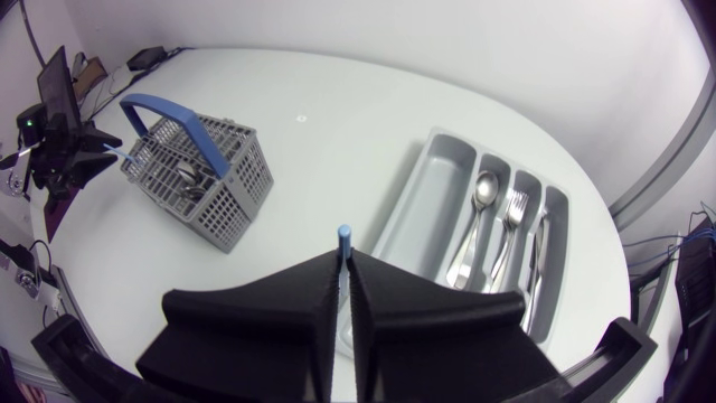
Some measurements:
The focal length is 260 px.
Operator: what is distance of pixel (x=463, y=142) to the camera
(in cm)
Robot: around 37.8 cm
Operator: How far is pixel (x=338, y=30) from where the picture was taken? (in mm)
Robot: around 581 mm
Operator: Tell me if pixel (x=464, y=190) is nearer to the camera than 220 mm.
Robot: no
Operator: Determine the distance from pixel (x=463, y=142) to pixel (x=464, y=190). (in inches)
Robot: around 3.4 in
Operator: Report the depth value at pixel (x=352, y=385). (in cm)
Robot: around 24.4 cm
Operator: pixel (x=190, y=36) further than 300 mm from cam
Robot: yes
